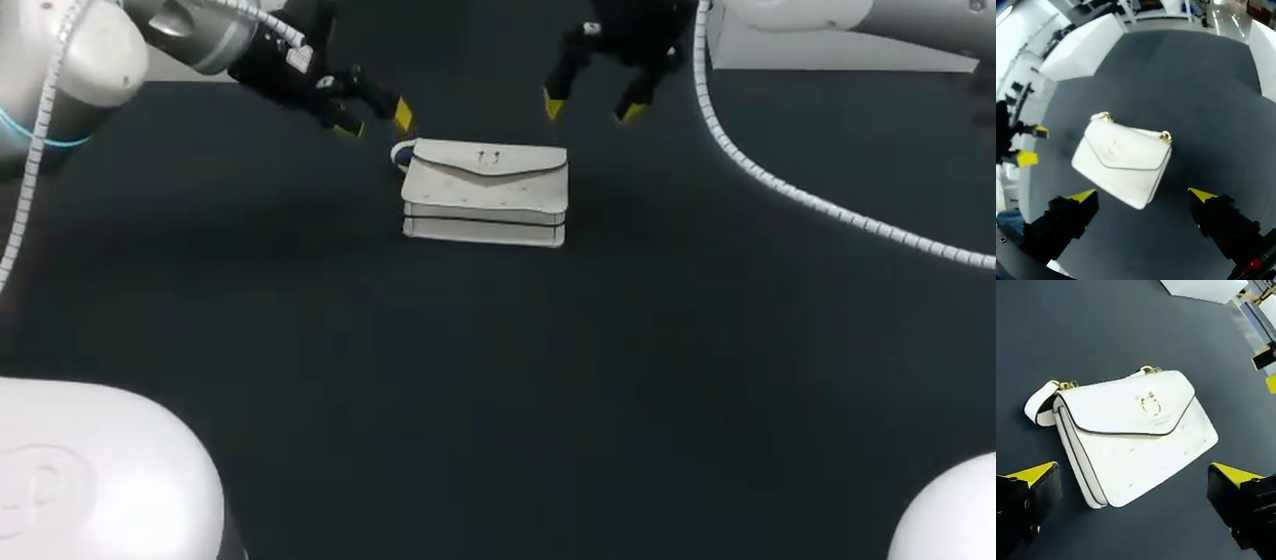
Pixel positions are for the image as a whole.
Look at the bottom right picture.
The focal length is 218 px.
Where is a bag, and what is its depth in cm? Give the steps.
Location: (1130, 433)
Opposite edges: (1098, 383), (1164, 480)
Size in pixels = √((1164 - 1098)² + (480 - 383)²) = 117 px
True size ≈ 13.6 cm
Distance from the camera = focal length × true size / size in pixels = 218 × 13.6 / 117 = 25.3 cm
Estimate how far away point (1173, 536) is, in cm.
25.9
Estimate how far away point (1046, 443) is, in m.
0.240
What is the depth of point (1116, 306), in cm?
42.6
